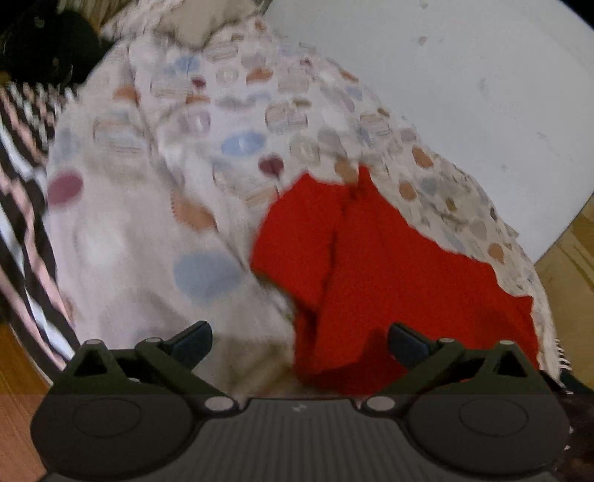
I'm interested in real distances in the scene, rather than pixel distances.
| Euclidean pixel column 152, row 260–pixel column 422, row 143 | 659mm |
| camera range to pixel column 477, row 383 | 60mm |
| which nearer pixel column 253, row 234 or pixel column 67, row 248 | Pixel column 67, row 248 |
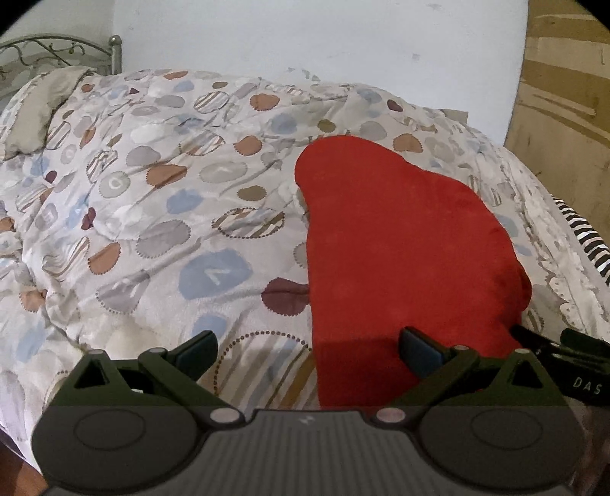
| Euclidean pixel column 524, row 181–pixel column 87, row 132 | 987mm |
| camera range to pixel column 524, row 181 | 494mm |
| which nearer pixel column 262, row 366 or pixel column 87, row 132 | Pixel column 262, row 366 |
